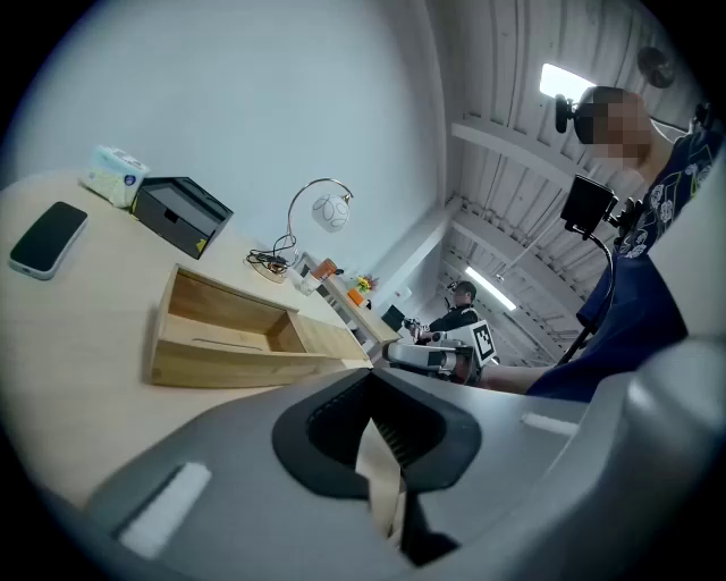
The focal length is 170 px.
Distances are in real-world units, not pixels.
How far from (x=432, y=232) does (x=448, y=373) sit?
9.228 feet

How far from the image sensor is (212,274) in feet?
1.060

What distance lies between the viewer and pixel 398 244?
2743mm

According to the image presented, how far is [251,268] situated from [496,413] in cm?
63.3

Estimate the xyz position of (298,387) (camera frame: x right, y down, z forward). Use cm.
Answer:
(-3.4, 5.2, 8.0)

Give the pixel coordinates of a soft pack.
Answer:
(117,173)

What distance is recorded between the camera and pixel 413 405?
69mm

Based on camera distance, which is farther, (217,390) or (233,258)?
(233,258)

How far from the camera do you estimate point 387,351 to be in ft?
0.807

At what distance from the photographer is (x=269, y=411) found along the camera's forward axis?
5.7 centimetres

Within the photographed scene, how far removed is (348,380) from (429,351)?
0.627 feet

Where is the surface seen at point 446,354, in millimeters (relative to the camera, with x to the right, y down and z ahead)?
(129, 104, 244)

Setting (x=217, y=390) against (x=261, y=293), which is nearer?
(x=217, y=390)

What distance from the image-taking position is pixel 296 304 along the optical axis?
0.568 metres

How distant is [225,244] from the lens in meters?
0.462

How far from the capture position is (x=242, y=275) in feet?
1.406

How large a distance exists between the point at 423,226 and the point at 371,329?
7.535 ft

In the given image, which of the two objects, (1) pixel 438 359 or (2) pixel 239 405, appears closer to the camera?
(2) pixel 239 405
